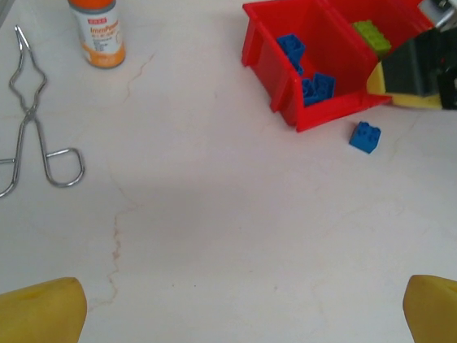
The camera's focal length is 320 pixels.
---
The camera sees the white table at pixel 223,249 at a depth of 33.8 cm.
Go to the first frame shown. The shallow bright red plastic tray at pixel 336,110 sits 40.5 cm from the camera.
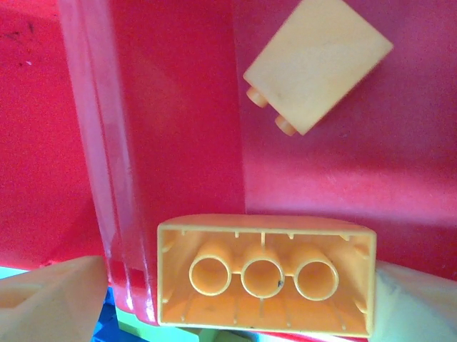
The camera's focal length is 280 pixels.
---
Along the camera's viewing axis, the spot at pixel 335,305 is 8.1 cm out.
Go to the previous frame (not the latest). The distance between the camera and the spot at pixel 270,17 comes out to 43.8 cm.
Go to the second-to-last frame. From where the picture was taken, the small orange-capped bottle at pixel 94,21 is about 36.8 cm away.
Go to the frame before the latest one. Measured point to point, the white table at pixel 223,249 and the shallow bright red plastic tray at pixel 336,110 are 22.4 cm apart.
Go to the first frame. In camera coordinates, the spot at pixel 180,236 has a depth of 33.9 cm.
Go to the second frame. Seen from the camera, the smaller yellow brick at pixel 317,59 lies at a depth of 8.9 cm.
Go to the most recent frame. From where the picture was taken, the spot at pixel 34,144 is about 16.6 cm away.
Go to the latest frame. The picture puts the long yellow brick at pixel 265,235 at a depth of 8.0 cm.
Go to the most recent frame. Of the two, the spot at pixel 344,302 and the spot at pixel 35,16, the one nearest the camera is the spot at pixel 344,302.
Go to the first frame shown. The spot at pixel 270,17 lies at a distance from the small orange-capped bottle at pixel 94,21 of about 22.6 cm.
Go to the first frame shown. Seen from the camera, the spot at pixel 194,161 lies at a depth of 38.4 cm.
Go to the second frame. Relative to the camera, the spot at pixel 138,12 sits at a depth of 7.8 cm.
